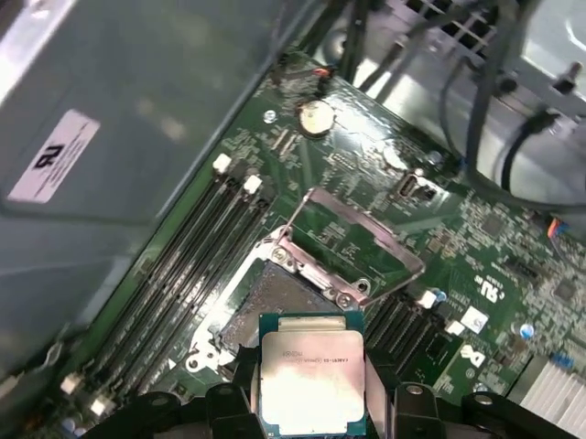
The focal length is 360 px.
closer to viewer the cpu near (311, 377) vs the dark open socket near (276, 296)	the cpu
depth of point (71, 305)	18 centimeters
nearer of point (222, 174) and point (96, 249)	point (96, 249)
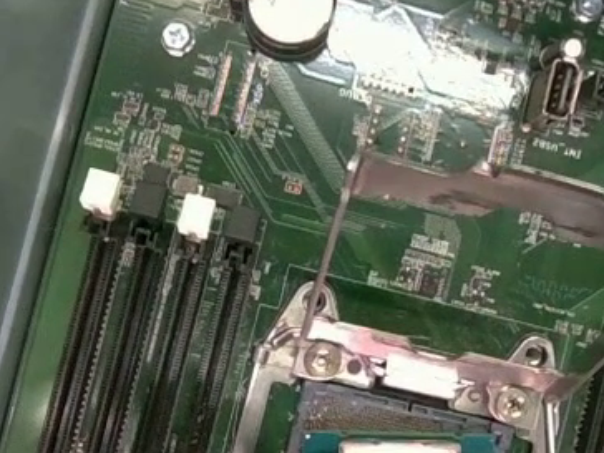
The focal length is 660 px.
depth of the load plate near (540, 206)	16 centimeters
